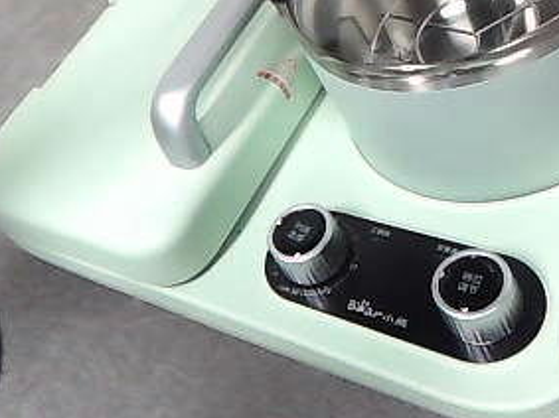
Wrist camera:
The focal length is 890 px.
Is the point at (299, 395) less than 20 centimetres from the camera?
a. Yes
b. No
b
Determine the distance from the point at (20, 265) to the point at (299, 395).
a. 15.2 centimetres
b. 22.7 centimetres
b
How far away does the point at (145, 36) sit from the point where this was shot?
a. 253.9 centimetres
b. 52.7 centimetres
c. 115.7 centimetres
b
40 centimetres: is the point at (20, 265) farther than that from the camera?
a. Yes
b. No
a
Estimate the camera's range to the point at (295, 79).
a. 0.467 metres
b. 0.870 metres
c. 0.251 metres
a
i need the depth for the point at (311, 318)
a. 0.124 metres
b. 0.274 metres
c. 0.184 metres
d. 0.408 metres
d
